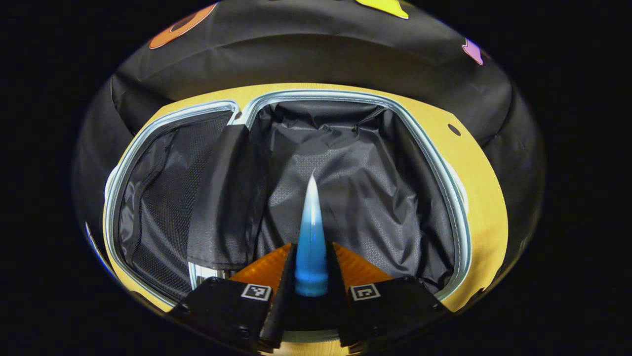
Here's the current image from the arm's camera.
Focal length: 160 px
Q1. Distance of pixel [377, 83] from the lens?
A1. 32.9 cm.

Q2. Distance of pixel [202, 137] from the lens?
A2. 15.8 cm.

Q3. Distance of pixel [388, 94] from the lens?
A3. 34.6 cm.

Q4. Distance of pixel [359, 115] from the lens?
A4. 21.7 cm.

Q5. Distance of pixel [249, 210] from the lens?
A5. 13.2 cm.

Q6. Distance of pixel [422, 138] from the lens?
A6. 15.1 cm.

